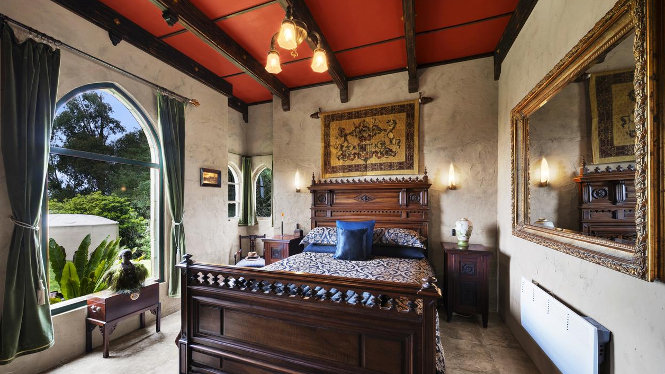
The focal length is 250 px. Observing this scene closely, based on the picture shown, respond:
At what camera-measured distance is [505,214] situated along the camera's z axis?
3.11 m

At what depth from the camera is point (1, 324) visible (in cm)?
194

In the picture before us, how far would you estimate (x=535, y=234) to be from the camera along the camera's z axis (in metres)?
2.23

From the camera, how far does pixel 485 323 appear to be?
2.94m

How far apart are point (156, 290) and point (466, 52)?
16.3ft

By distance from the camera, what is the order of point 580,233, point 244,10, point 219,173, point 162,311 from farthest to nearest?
1. point 219,173
2. point 162,311
3. point 244,10
4. point 580,233

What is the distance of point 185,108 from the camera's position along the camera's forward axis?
3.64 meters

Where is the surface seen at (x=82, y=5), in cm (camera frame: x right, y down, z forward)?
(-243, -177, 246)

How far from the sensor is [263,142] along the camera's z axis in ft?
18.0

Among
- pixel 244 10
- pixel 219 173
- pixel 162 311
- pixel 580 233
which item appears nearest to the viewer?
pixel 580 233

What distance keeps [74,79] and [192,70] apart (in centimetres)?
146

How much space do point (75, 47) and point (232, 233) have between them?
359 centimetres

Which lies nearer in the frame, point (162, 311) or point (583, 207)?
point (583, 207)

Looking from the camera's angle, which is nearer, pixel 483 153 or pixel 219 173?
pixel 483 153

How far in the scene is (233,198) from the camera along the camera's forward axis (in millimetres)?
5502

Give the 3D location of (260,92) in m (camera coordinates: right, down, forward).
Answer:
(-1.39, -1.81, 4.86)

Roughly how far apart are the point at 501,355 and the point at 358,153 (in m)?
3.00

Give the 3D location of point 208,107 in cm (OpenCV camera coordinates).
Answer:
(-198, -126, 404)

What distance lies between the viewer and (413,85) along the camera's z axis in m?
3.83

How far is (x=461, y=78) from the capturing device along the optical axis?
12.0 ft

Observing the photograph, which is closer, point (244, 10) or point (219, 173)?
point (244, 10)

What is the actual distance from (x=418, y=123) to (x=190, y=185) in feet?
11.4

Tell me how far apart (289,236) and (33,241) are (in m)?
2.78
